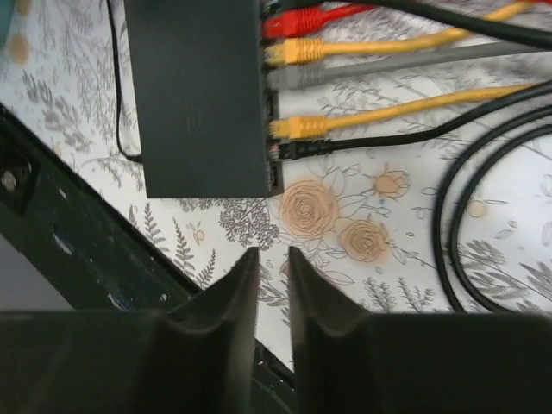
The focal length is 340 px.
The camera's distance to the yellow plug seen at (297, 128) comes out to 0.198 m.
Between point (68, 164) and point (275, 291), the object deeper in the scene is point (68, 164).
The camera sees the flowered tablecloth seen at (388, 259) at a depth of 0.206 m.
In camera coordinates, the switch seen at (203, 94) has a depth of 0.211 m.
In terms of distance to the camera, between point (219, 223) and the black plug seen at (292, 149) the larger belongs to point (219, 223).
Point (119, 210) lies at roughly 0.296 m from the camera.
